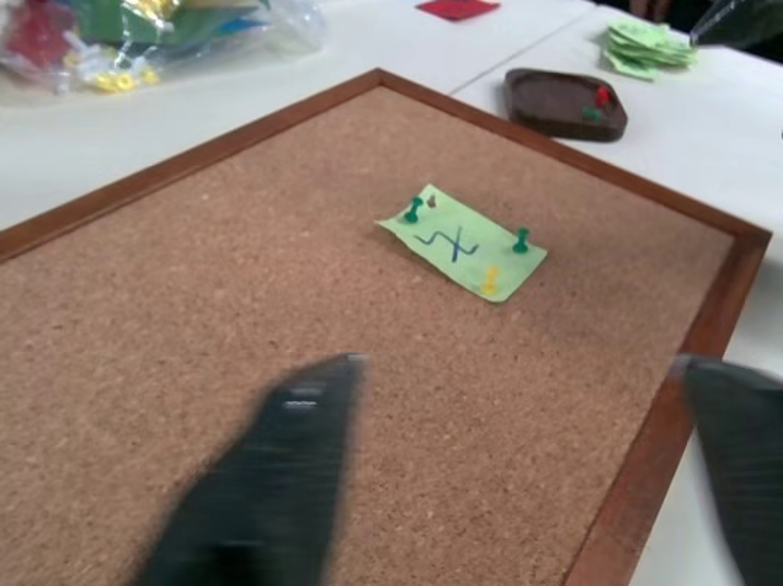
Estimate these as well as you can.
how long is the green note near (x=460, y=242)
7.3cm
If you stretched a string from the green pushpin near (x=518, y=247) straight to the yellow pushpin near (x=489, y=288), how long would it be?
3.4cm
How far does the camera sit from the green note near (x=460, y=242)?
29.5cm
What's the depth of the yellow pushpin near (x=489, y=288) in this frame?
27.3cm
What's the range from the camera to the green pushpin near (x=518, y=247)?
29.4cm
